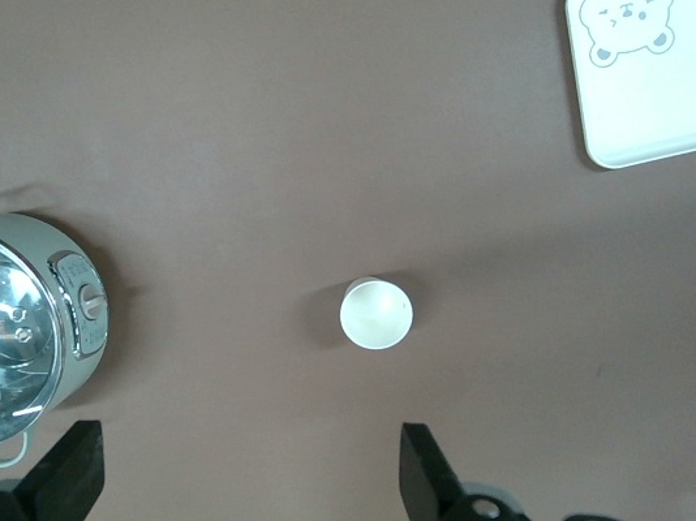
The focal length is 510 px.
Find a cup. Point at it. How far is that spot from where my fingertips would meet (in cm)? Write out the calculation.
Where the fingertips would meet: pixel (251, 450), depth: about 16.4 cm
Cup: pixel (376, 311), depth: about 55.5 cm
Ahead = object depth - fingertip depth = 55.5 - 16.4 = 39.1 cm
Right of the fingertips: about 11.2 cm
Down from the fingertips: about -0.5 cm
Total distance = sqrt(ahead^2 + right^2 + down^2) = sqrt(39.1^2 + 11.2^2 + (-0.5)^2) = 40.7 cm
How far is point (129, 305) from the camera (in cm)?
64.7
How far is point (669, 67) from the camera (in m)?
0.571
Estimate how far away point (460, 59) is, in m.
0.583
